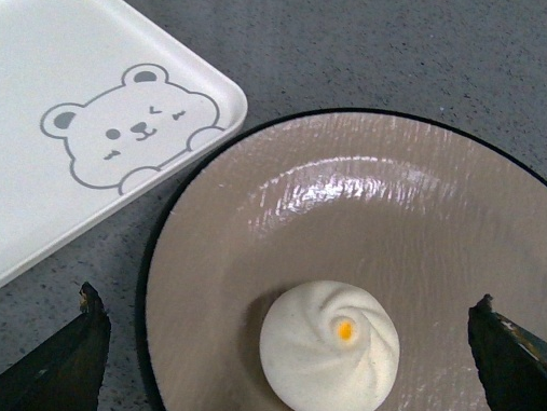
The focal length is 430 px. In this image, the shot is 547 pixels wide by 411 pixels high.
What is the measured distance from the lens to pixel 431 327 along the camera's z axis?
212mm

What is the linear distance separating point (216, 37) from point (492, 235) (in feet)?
0.865

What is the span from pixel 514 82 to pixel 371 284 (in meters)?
0.241

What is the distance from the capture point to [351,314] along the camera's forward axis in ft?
0.553

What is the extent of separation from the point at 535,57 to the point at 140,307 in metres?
0.386

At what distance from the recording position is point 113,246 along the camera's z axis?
239mm

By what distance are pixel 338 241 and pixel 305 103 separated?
0.132m

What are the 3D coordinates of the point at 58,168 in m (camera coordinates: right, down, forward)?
(-0.137, -0.023, 0.267)

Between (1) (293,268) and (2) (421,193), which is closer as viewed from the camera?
(1) (293,268)

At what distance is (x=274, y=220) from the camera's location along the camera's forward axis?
0.230 m

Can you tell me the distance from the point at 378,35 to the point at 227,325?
0.985 feet

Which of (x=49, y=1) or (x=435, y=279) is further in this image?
(x=49, y=1)

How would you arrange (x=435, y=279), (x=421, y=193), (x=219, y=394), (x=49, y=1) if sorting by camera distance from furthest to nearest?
1. (x=49, y=1)
2. (x=421, y=193)
3. (x=435, y=279)
4. (x=219, y=394)

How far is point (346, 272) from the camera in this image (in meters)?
0.225

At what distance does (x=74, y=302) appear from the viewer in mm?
216

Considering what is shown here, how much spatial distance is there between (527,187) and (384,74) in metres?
0.156

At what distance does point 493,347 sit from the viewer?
91 millimetres

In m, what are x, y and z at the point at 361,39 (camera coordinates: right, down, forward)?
(0.075, -0.141, 0.378)

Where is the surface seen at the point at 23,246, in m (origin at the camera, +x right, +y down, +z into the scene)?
(-0.140, 0.023, 0.230)

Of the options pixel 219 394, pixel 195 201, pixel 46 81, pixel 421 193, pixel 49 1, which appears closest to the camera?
pixel 219 394

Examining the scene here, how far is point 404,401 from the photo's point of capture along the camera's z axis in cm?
19.0

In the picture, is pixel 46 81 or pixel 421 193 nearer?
pixel 421 193

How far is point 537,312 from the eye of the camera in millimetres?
212
